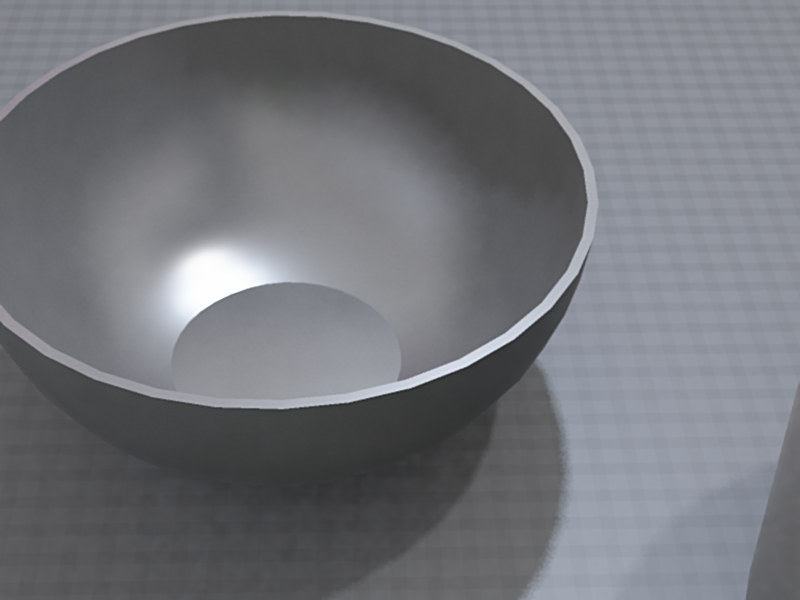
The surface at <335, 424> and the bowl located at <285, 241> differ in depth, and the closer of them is the surface at <335, 424>.
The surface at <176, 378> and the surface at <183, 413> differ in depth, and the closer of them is the surface at <183, 413>.
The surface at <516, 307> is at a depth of 45.3 centimeters.
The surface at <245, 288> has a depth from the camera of 49.5 centimeters.
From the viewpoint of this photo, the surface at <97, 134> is 47.8 centimeters away.
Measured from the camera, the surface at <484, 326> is 46.2 centimeters away.
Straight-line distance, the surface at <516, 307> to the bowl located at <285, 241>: 9.7 centimeters.
